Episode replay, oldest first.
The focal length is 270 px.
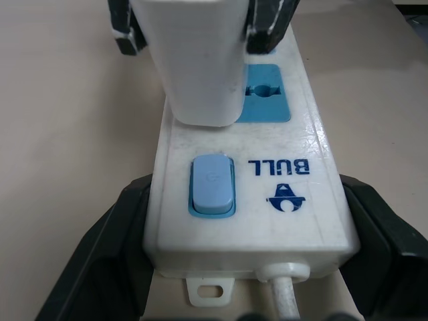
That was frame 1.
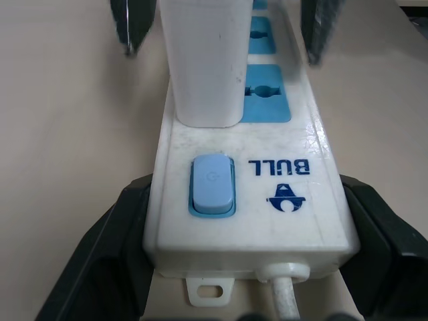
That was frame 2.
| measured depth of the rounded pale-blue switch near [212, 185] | 7 cm. |
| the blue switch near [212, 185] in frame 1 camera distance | 7 cm. |
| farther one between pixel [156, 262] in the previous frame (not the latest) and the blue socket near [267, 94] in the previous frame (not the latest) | The blue socket near [267, 94] in the previous frame (not the latest). |
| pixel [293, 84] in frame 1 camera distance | 10 cm. |
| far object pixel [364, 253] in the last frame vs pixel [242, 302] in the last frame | Pixel [242, 302] in the last frame. |
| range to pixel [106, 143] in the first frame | 12 cm. |
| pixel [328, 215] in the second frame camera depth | 7 cm. |
